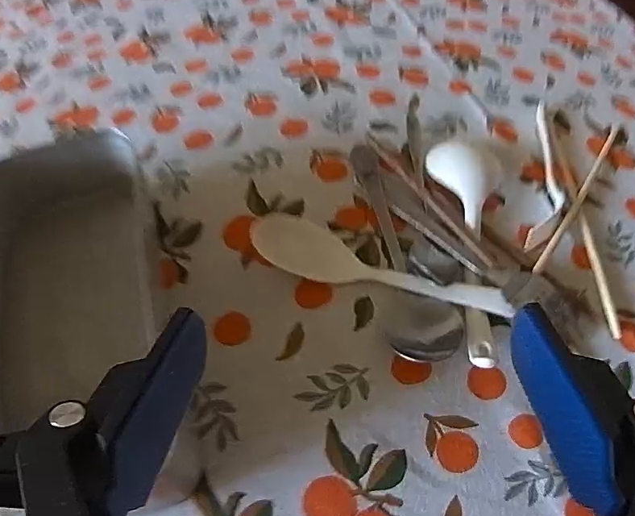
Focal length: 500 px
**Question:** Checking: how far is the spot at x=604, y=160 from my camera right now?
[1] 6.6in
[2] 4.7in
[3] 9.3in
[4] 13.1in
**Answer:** 4

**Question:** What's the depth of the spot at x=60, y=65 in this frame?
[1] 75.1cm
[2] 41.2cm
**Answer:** 2

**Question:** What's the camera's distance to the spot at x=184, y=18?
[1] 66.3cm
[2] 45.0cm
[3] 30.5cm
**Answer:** 2

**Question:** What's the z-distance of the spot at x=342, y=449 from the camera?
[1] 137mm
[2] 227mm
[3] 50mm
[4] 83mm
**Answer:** 2

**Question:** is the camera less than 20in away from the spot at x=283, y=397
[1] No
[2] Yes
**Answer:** 2

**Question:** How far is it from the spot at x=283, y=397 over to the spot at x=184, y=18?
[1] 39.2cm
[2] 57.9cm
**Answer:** 1

